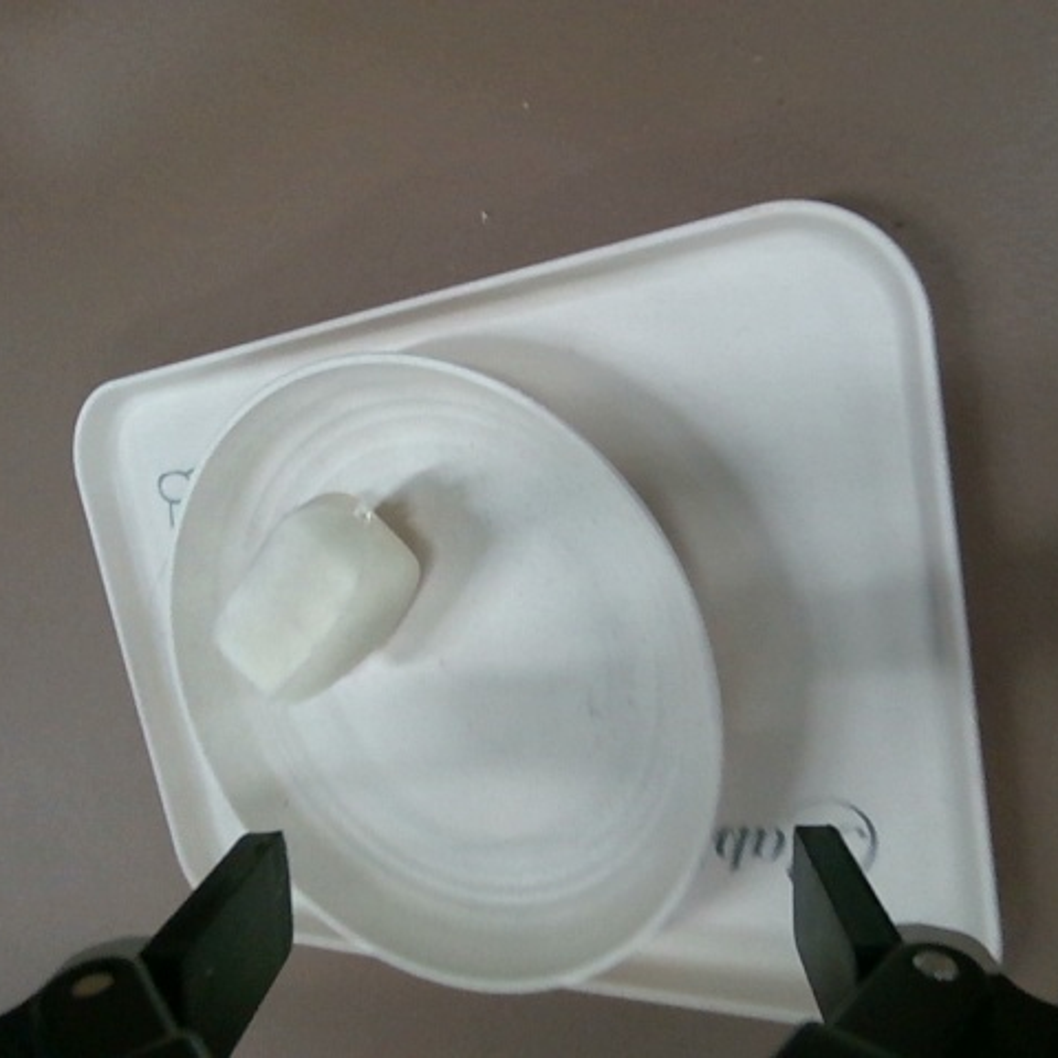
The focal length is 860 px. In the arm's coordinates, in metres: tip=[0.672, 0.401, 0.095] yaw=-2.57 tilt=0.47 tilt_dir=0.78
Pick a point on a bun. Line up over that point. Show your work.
Bun: pixel (318, 598)
Where the gripper would land: (695, 683)
Gap right in the image ≈ -0.101 m
Gap up in the image ≈ 0.024 m
Image right, in the arm's axes = (cos(yaw), sin(yaw)) = (cos(-2.57), sin(-2.57)) = (-0.841, -0.541)
Image up, in the arm's axes = (-sin(yaw), cos(yaw)) = (0.541, -0.841)
Move = gap right * image right + gap up * image up = -0.101 * (-0.841, -0.541) + 0.024 * (0.541, -0.841) = (0.098, 0.034) m
Target = tip + move = (0.672, 0.401) + (0.098, 0.034) = (0.770, 0.435) m
Distance to move = sqrt(0.098^2 + 0.034^2) = 0.104 m
Already lined up (within 0.02 m)? 0.104 >= 0.02, so no
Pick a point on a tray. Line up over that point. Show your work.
Tray: pixel (838, 483)
Where the gripper would land: (695, 683)
Gap right in the image ≈ 0.037 m
Gap up in the image ≈ 0.059 m
Image right, in the arm's axes = (cos(yaw), sin(yaw)) = (cos(-2.57), sin(-2.57)) = (-0.841, -0.541)
Image up, in the arm's axes = (-sin(yaw), cos(yaw)) = (0.541, -0.841)
Move = gap right * image right + gap up * image up = 0.037 * (-0.841, -0.541) + 0.059 * (0.541, -0.841) = (0.001, -0.070) m
Target = tip + move = (0.672, 0.401) + (0.001, -0.070) = (0.673, 0.331) m
Distance to move = sqrt(0.001^2 + (-0.070)^2) = 0.070 m
Already lined up (within 0.02 m)? 0.070 >= 0.02, so no
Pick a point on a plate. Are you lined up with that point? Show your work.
Plate: pixel (549, 748)
Where the gripper would land: (695, 683)
Gap right in the image ≈ -0.047 m
Gap up in the image ≈ -0.029 m
Image right, in the arm's axes = (cos(yaw), sin(yaw)) = (cos(-2.57), sin(-2.57)) = (-0.841, -0.541)
Image up, in the arm's axes = (-sin(yaw), cos(yaw)) = (0.541, -0.841)
Move = gap right * image right + gap up * image up = -0.047 * (-0.841, -0.541) + (-0.029) * (0.541, -0.841) = (0.024, 0.050) m
Target = tip + move = (0.672, 0.401) + (0.024, 0.050) = (0.696, 0.451) m
Distance to move = sqrt(0.024^2 + 0.050^2) = 0.055 m
Lined up (within 0.02 m)? 0.055 >= 0.02, so no
